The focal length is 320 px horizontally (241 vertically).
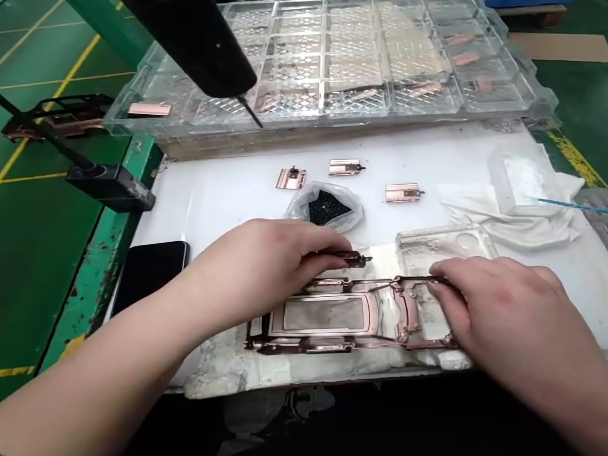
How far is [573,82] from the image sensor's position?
1.380 metres

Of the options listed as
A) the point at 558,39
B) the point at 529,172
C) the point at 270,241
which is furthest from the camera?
the point at 558,39

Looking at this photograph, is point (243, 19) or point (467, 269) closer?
point (467, 269)

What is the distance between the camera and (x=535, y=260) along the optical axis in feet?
1.136

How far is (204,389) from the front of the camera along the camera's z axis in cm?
33.3

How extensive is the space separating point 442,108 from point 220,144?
0.328 meters

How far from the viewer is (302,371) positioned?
33.9 cm

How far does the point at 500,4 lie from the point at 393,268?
2.195 meters

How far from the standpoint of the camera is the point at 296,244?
248 mm

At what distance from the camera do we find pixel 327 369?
33.5 centimetres

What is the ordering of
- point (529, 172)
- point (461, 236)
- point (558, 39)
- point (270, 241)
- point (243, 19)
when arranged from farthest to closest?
point (558, 39), point (243, 19), point (529, 172), point (461, 236), point (270, 241)

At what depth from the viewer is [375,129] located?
19.32 inches

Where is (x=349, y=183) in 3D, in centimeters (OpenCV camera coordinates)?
(6.5, -8.4, 44.0)

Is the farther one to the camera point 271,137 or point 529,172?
point 271,137

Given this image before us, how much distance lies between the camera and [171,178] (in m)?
0.520

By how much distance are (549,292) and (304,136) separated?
445mm

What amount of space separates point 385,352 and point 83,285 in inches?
15.16

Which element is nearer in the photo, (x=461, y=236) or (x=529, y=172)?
(x=461, y=236)

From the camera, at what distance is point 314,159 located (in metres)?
0.477

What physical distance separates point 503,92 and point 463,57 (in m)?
0.119

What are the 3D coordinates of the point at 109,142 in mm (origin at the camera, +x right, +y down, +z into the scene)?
(-352, -213, 618)

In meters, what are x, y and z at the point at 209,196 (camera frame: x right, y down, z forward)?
(-0.135, -0.064, 0.482)

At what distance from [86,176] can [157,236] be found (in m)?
0.127
